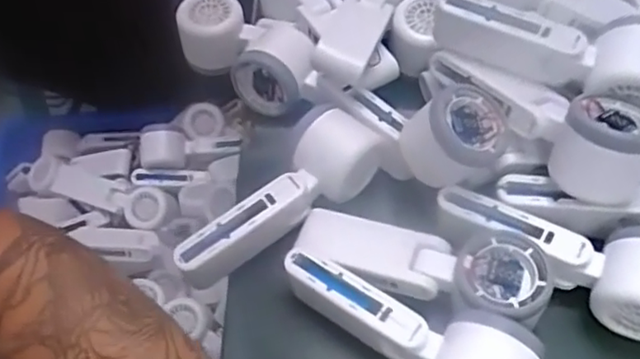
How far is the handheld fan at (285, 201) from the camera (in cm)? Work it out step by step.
Opposite edges: (199, 288), (363, 125)
True size ≈ 16.5 cm
Size in the image = √((363 − 199)² + (288 − 125)²) = 231 px
Focal length ≈ 620 px
Depth = focal length × true size ÷ size in the image = 620 × 16.5 ÷ 231 = 44.3 cm
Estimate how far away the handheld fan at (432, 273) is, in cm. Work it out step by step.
Opposite edges: (298, 237), (546, 302)
True size ≈ 17.2 cm
Size in the image = √((546 − 298)² + (302 − 237)²) = 256 px
Depth = focal length × true size ÷ size in the image = 620 × 17.2 ÷ 256 = 41.7 cm
